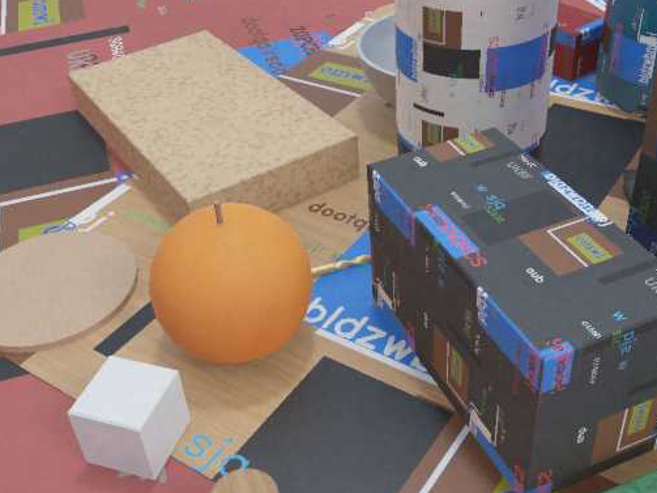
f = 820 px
How far does the camera sit from pixel (641, 71)?
roughly 47.6 cm

please estimate depth for the cube at (131, 416)
roughly 29.8 cm

From the camera, how far is pixel (538, 457)?
roughly 27.8 cm

How far is the cube at (131, 416) away from the box at (529, 309)?
roughly 14.7 cm

